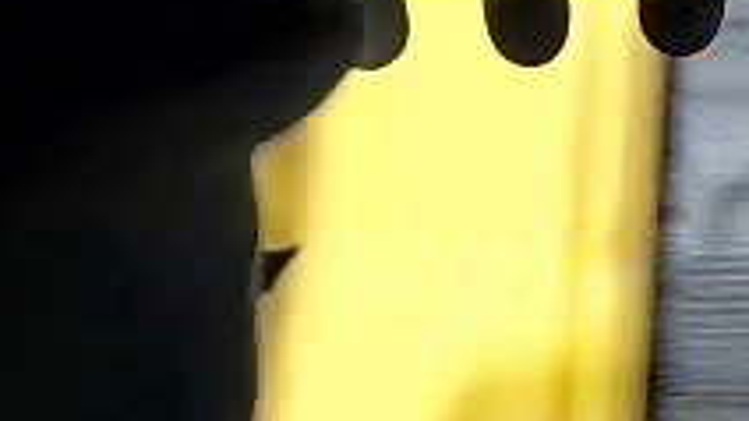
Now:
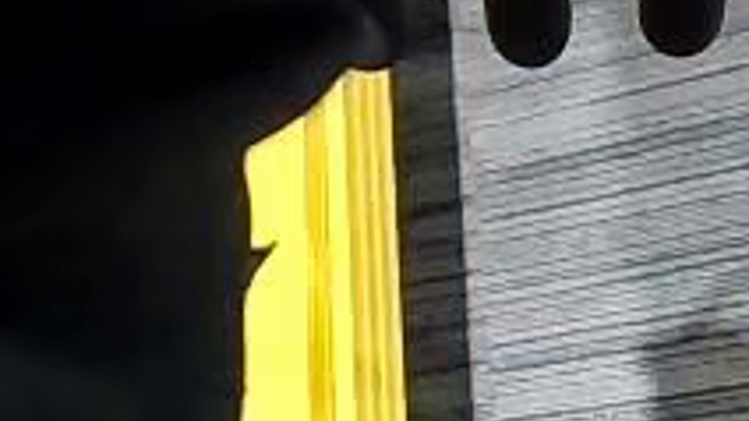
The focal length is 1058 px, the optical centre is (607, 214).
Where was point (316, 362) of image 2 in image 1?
[582, 408]
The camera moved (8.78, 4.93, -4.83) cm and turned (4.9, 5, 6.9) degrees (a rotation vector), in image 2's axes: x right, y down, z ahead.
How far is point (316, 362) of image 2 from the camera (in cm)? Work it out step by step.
Same point in image 1: (582, 408)
Lens distortion: small
With the camera's turn undone = (582, 408) rotated by (-4.9, -5, -6.9) degrees = (518, 512)
Shift in x = 518 - 316 = 202 px
Pixels from centre = 518 - 607 = -89 px
Depth = (focal length × move right - pixels from centre × move ahead) / shift = (1058 × 8.78 - (-89) × (-4.83)) / 202 = (9289.24 - 429.87) / 202 = 8859.37 / 202 = 43.9 cm
